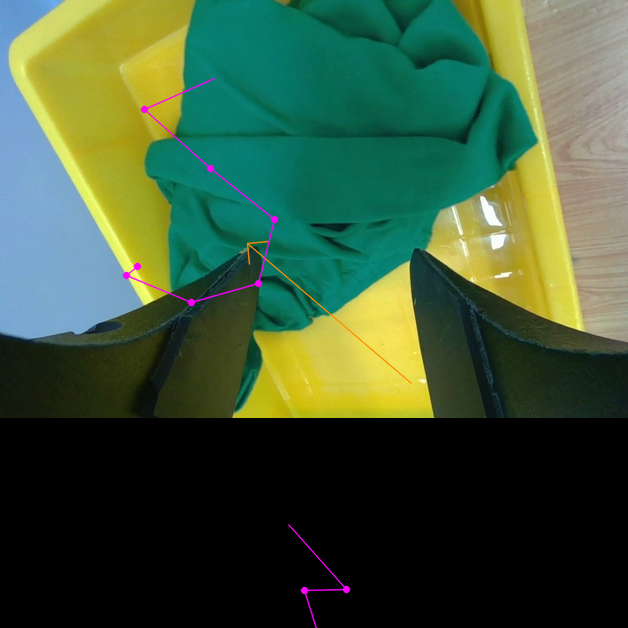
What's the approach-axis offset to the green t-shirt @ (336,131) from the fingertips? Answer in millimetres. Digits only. 50
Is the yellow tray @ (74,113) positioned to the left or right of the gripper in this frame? left
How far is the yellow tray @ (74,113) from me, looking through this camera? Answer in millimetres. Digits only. 222
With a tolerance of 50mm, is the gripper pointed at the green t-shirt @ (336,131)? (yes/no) yes
